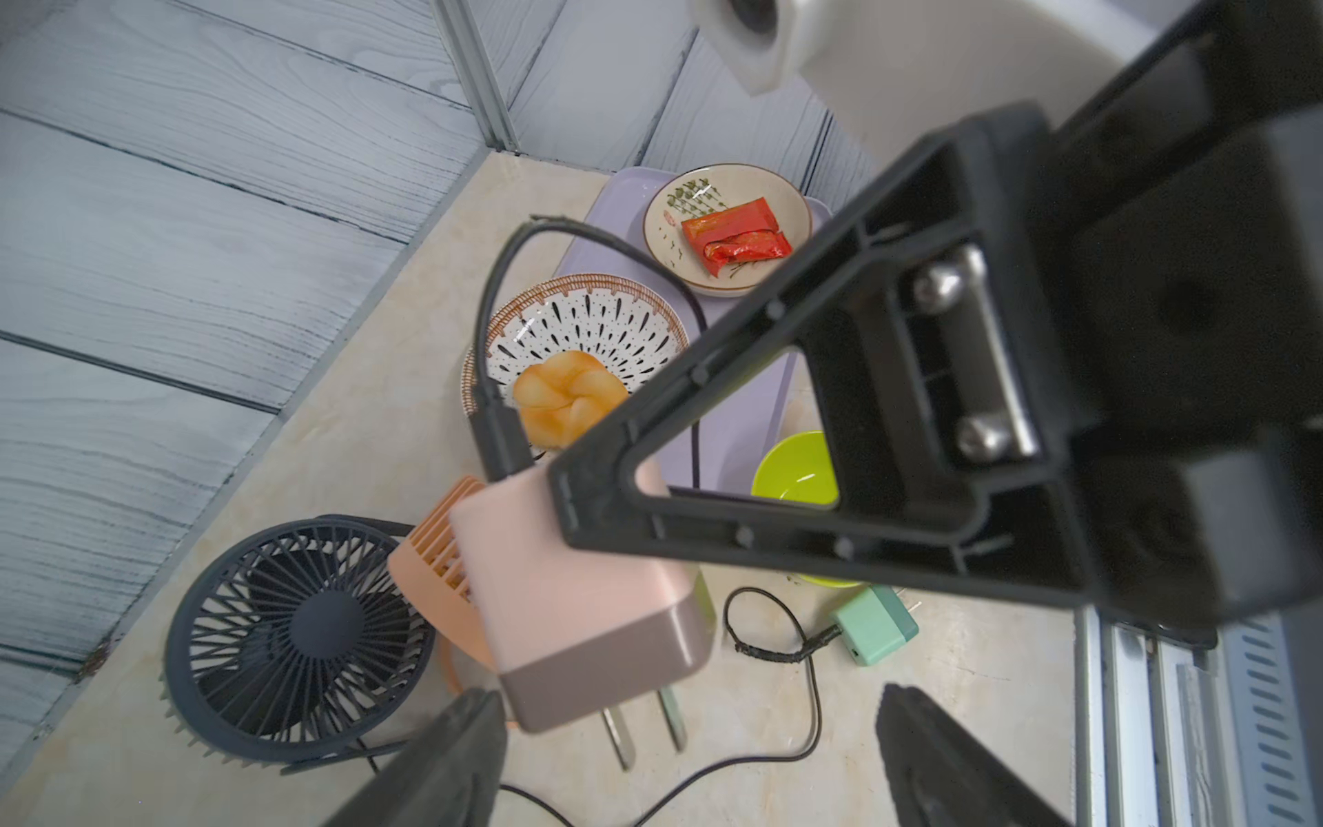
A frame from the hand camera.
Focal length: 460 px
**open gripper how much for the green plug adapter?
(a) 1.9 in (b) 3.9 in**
a

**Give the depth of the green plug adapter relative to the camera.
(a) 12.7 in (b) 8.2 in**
a

